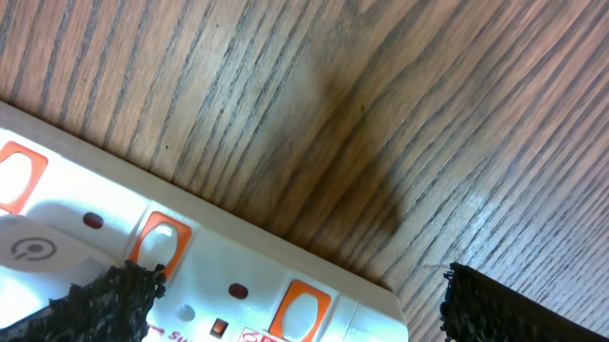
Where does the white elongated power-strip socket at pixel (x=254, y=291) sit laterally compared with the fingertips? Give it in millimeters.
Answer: 16mm left.
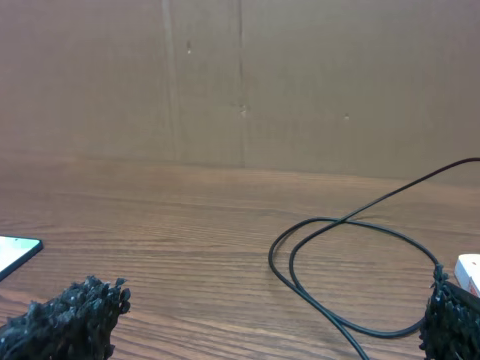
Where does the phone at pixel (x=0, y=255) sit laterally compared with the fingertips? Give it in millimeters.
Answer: 333mm left.
